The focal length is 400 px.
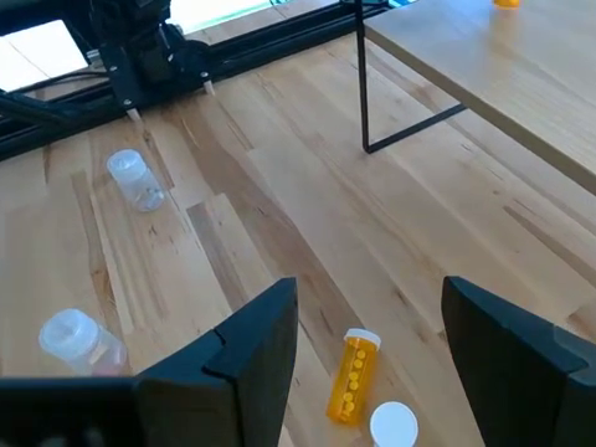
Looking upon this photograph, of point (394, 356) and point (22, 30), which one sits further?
point (22, 30)

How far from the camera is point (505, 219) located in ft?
1.201

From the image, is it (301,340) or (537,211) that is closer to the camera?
(301,340)

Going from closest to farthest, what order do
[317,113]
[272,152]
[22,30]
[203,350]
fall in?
[203,350]
[272,152]
[317,113]
[22,30]

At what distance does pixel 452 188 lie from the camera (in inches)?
15.80

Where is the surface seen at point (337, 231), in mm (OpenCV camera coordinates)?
(39, 8, 389)

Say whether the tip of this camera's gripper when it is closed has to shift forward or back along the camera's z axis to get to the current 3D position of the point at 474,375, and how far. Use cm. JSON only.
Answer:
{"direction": "back", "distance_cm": 2.4}

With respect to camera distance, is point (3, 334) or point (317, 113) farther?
point (317, 113)

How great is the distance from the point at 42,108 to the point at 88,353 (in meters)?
0.376

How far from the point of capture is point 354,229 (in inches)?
15.29

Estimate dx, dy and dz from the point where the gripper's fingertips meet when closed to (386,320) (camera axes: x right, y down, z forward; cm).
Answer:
(5.1, 6.0, 21.4)

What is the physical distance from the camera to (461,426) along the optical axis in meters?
0.262

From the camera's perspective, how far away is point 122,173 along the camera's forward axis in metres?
0.408

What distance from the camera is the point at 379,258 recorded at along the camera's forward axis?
361 millimetres

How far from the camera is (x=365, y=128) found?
16.86 inches

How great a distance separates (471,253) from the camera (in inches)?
13.69

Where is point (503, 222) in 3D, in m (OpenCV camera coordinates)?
(0.195, -0.001, 0.364)

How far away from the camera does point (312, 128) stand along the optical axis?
501mm

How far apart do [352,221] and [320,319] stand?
10.8cm

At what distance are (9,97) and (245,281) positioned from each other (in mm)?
386

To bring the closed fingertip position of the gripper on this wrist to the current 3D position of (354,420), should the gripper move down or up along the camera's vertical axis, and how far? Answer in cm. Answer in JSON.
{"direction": "down", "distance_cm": 11.9}

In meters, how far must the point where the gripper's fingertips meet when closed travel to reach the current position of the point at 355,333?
0.200

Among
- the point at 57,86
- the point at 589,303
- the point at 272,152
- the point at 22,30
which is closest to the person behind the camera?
the point at 589,303

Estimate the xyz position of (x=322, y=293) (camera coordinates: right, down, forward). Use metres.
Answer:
(0.022, 0.061, 0.348)

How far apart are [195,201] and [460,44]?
30.0cm

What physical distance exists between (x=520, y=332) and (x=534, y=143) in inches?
7.82

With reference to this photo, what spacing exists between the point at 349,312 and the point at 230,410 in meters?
0.285
